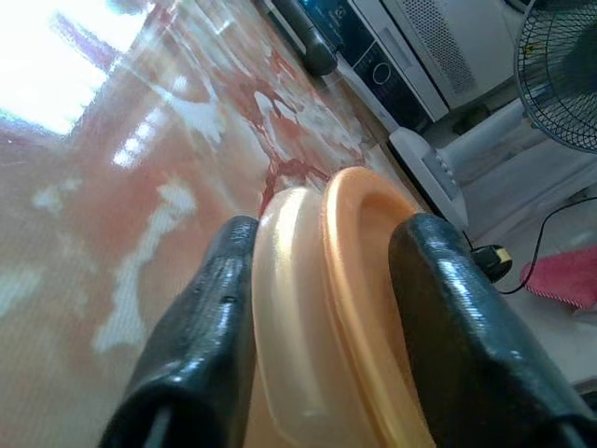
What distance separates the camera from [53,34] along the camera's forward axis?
135 millimetres

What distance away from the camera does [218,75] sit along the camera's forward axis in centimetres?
23.2

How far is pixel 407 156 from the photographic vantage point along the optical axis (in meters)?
0.59

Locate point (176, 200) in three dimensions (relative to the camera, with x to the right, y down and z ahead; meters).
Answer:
(-0.047, -0.009, 0.141)

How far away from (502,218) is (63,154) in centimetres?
80.4

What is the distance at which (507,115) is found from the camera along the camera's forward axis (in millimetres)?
610

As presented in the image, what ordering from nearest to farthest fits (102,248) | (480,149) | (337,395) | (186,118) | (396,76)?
1. (337,395)
2. (102,248)
3. (186,118)
4. (480,149)
5. (396,76)

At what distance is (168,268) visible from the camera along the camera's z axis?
0.389 ft

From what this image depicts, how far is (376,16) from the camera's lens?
2.221ft

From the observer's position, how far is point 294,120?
29.9 cm

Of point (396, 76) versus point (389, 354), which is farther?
point (396, 76)

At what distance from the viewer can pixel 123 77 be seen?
155 mm

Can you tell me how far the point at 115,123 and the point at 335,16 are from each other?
24.86 inches

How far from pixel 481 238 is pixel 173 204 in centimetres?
75.7

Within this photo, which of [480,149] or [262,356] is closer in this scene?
[262,356]

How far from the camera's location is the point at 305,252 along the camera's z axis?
7.7cm

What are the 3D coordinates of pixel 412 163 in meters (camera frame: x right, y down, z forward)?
(0.178, -0.095, 0.589)

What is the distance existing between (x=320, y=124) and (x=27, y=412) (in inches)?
12.64

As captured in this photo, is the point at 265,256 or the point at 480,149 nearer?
the point at 265,256

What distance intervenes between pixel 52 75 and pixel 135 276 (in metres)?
0.08

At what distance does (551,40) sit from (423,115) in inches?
12.89

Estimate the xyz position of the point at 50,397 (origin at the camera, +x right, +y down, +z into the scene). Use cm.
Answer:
(-5.2, 3.6, 7.6)

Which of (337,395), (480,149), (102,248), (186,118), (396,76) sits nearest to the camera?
(337,395)
